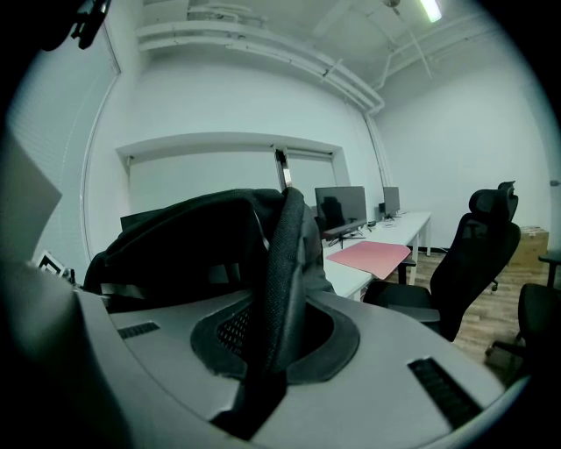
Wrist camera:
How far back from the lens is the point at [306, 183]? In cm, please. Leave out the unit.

140.5

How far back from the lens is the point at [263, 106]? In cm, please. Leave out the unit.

99.3

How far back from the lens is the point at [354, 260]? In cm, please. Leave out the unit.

69.4

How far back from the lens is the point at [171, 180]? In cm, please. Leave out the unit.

81.6

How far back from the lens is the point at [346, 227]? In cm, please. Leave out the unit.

102.9

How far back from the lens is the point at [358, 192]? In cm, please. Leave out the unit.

107.9

